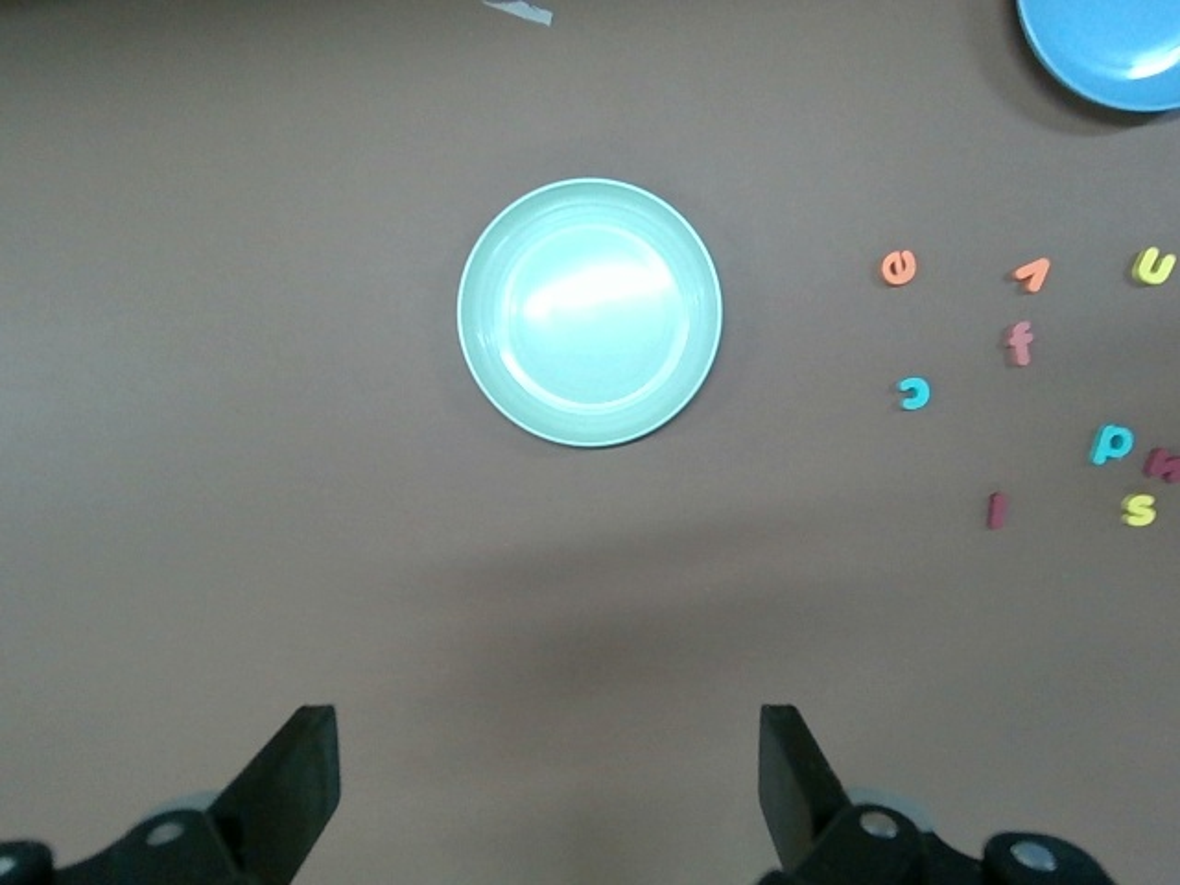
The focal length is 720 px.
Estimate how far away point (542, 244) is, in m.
0.544
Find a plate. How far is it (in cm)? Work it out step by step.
Pixel: (587, 286)
Endpoints: (590, 179), (590, 445)
Size in the image = 445 - 179 = 266 px
Actual size ~ 19.7 cm
Distance = focal length * actual size / size in the image = 720 * 19.7 / 266 = 53.3 cm
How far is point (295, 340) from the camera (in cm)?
56.5
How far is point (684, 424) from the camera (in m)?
0.563
